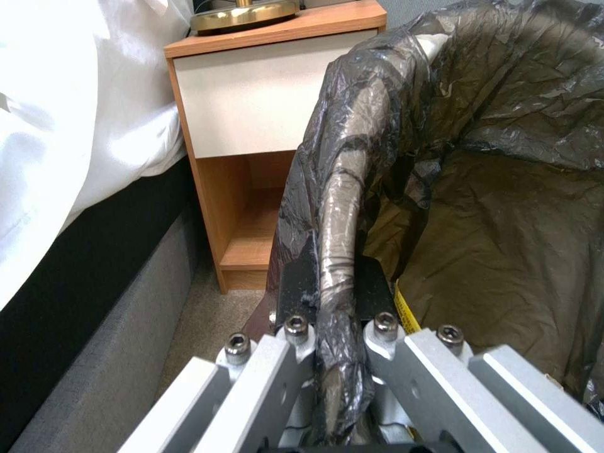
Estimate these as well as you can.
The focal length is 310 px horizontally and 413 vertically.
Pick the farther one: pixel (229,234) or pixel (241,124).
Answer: pixel (229,234)
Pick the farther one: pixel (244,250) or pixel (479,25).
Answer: pixel (244,250)
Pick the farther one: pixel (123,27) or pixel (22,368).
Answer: pixel (123,27)
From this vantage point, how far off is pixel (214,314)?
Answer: approximately 72.1 centimetres
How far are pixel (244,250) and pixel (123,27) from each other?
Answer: approximately 41.8 centimetres
